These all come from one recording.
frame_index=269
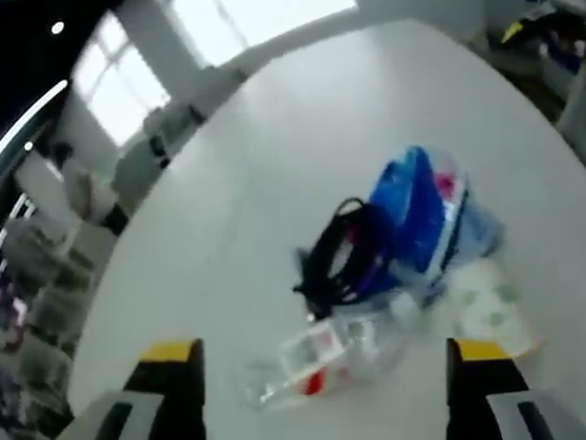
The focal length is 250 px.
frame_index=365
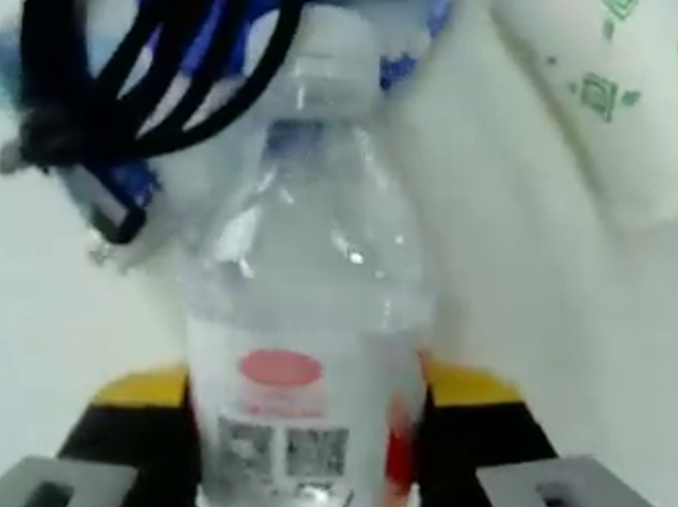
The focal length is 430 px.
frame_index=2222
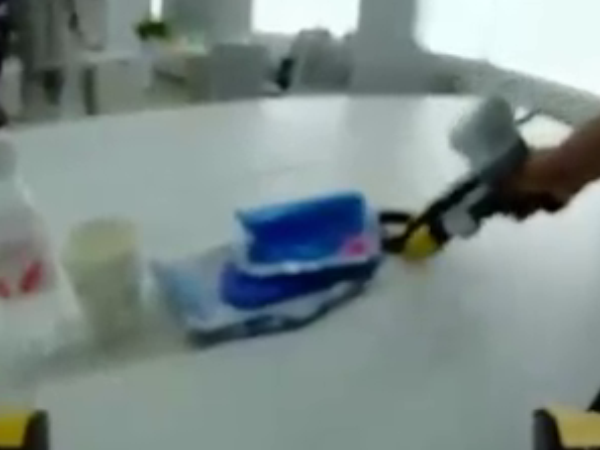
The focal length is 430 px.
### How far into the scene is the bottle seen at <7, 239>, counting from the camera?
24.0 centimetres

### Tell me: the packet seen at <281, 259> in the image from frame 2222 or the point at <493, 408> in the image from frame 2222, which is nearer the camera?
the point at <493, 408> in the image from frame 2222

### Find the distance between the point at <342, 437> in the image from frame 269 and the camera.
15.4 centimetres

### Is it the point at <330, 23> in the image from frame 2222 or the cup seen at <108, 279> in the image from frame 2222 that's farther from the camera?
the point at <330, 23> in the image from frame 2222

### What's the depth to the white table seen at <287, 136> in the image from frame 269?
55.7 centimetres

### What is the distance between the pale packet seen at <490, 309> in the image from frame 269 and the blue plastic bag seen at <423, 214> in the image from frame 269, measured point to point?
12.6 centimetres

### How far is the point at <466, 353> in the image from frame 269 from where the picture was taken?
7.5 centimetres

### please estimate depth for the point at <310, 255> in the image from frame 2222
41.1 centimetres

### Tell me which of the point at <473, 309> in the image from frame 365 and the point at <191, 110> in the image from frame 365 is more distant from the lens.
the point at <473, 309> in the image from frame 365

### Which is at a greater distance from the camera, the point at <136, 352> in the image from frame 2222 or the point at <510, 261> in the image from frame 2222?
the point at <510, 261> in the image from frame 2222

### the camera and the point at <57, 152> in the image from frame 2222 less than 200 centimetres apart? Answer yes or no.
yes

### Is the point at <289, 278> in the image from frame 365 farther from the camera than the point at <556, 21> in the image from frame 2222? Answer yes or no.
no

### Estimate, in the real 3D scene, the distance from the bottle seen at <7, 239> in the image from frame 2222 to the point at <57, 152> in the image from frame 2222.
59.9 centimetres

